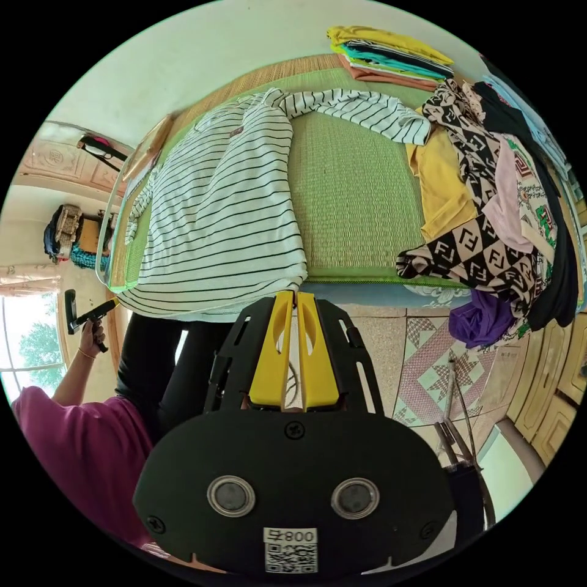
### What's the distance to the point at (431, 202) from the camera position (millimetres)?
171 mm

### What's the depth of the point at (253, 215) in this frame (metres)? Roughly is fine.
0.27 m

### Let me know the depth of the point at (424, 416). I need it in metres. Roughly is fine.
0.58 m

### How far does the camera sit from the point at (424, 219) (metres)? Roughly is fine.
0.19 m

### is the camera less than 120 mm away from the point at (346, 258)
nope

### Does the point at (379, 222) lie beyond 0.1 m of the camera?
yep

